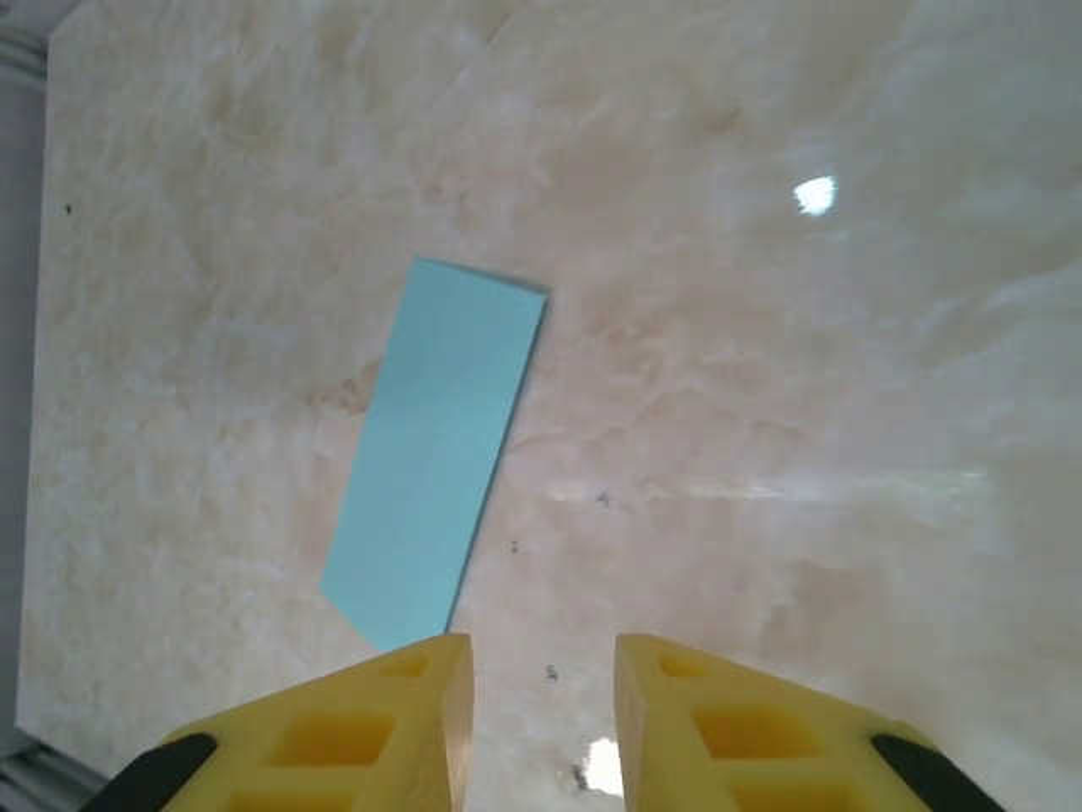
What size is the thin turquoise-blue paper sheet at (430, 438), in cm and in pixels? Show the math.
Physical size ≈ 19.2 cm
Opposite edges: (369, 642), (481, 274)
Size in pixels = √((481 − 369)² + (642 − 274)²) = 385 px
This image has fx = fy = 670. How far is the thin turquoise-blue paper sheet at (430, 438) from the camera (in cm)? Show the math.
Distance from the camera = focal length × physical size / size in pixels = 670 × 19.2 / 385 = 33.4 cm
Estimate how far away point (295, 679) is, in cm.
37.1
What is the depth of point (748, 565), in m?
0.232
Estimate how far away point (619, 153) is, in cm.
27.2
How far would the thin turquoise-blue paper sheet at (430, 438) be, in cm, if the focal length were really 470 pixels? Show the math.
Distance from the camera = focal length × physical size / size in pixels = 470 × 19.2 / 385 = 23.4 cm
